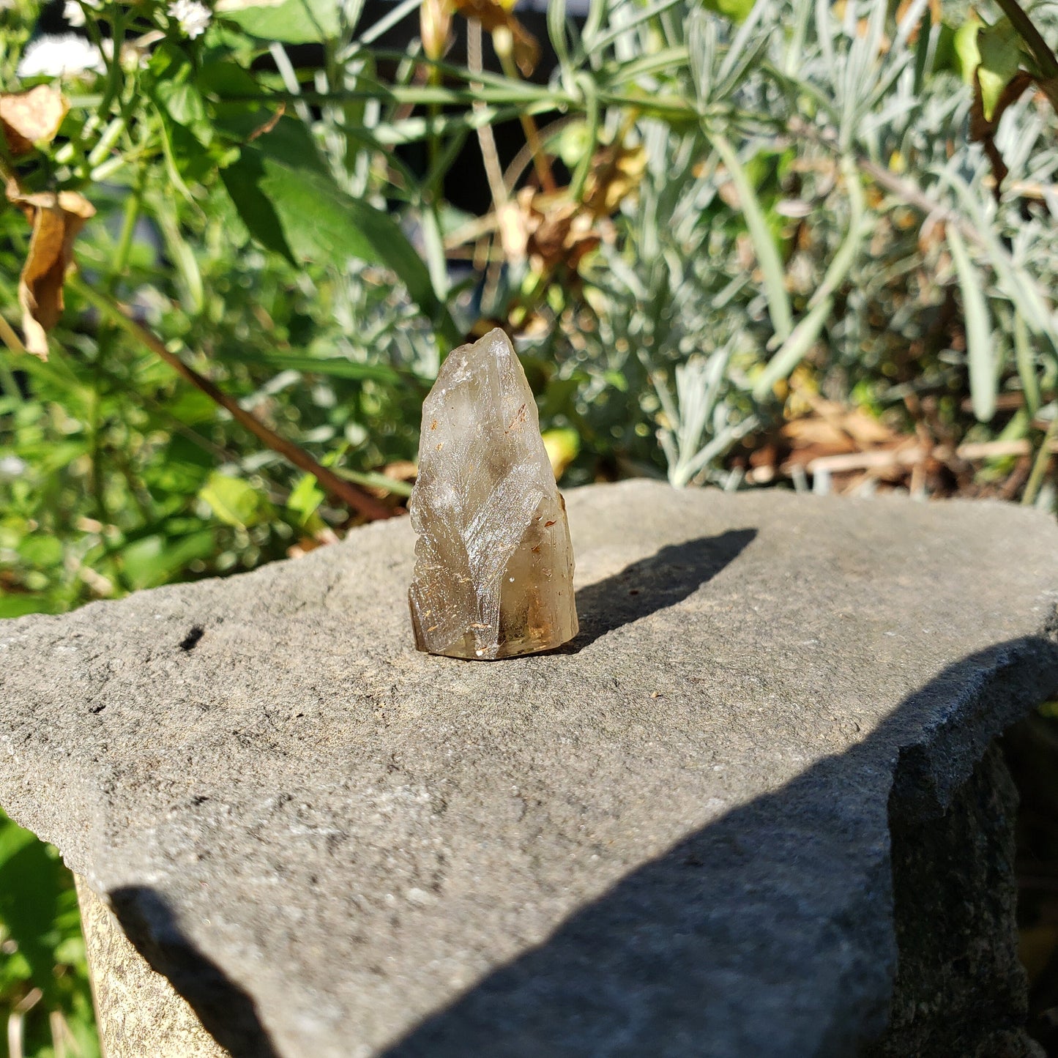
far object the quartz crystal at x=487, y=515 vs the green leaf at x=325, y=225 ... The green leaf
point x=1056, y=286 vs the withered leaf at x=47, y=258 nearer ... The withered leaf at x=47, y=258
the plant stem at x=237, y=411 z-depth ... 35.6 cm
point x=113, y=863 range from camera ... 24.0 cm
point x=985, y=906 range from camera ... 28.7 cm
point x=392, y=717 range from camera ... 27.2 cm
